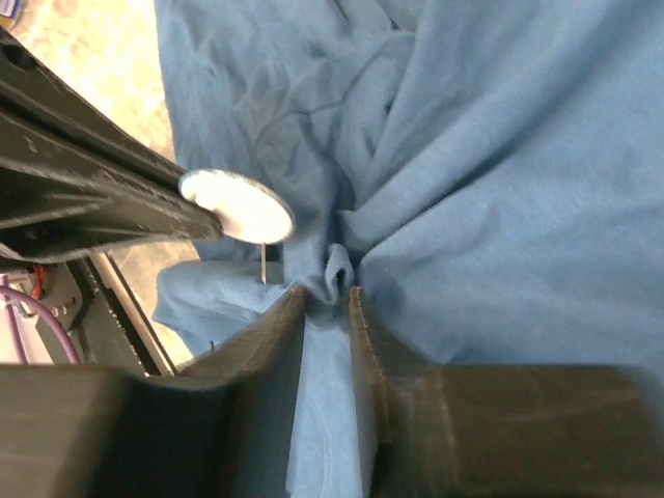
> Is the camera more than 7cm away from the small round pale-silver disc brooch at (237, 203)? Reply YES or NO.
YES
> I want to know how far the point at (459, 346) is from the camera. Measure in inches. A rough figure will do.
7in
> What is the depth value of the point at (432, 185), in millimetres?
159mm
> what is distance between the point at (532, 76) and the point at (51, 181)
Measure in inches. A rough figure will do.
7in
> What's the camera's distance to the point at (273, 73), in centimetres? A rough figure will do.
21cm
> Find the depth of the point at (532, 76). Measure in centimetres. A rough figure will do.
14cm
